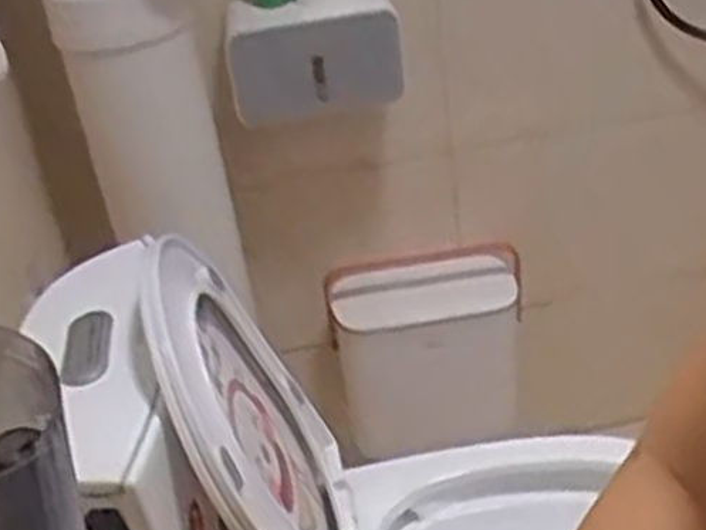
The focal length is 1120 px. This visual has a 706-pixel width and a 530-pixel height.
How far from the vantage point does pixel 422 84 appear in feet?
4.882

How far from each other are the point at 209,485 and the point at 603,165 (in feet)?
3.144

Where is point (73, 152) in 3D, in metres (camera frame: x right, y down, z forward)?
(-0.355, -0.142, 1.429)

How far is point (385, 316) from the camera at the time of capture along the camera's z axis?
1.617 m

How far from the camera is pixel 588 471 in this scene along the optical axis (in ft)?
4.490

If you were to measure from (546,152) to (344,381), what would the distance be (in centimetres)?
47.9

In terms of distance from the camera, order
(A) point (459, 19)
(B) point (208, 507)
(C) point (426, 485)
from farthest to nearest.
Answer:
(A) point (459, 19)
(C) point (426, 485)
(B) point (208, 507)

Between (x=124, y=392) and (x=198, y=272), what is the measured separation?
7.74 inches

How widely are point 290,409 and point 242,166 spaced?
0.462m

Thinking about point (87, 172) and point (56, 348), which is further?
point (87, 172)

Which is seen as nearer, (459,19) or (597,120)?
(459,19)

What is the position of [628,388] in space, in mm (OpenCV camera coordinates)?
(454, 204, 1829)

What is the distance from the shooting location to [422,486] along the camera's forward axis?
1339mm

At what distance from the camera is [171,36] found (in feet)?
4.318

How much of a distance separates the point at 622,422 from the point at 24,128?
3.466 ft

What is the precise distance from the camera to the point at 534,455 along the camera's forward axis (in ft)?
4.530

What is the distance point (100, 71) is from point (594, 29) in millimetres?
719

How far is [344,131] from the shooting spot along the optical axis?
1712 millimetres

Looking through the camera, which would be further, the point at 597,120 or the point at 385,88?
the point at 597,120

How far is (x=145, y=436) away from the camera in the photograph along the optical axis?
902 mm

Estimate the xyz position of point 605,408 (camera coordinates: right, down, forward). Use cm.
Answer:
(41.5, 23.5, 182.1)

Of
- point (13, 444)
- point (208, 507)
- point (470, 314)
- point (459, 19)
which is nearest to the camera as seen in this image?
point (13, 444)

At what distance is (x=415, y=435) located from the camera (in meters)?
1.779
